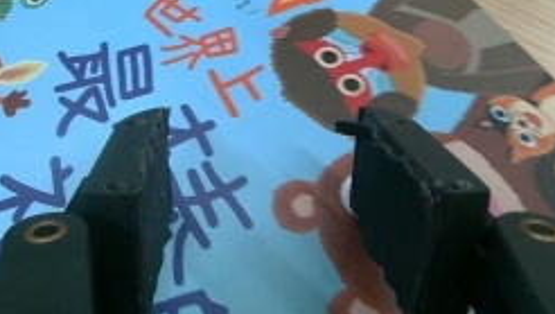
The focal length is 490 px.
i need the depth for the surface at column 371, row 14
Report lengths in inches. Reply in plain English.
The surface at column 371, row 14 sits 5.8 in from the camera.

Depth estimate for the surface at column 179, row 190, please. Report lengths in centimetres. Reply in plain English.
The distance between the lens and the surface at column 179, row 190 is 11.6 cm.

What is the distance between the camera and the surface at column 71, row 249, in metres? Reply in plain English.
The depth of the surface at column 71, row 249 is 0.061 m.

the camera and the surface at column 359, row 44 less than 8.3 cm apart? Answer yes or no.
No

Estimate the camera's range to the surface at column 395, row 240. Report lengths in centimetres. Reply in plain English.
Looking through the camera, the surface at column 395, row 240 is about 8.3 cm away.

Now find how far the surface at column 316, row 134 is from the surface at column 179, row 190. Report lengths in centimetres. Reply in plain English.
The Euclidean distance from the surface at column 179, row 190 to the surface at column 316, row 134 measures 3.7 cm.

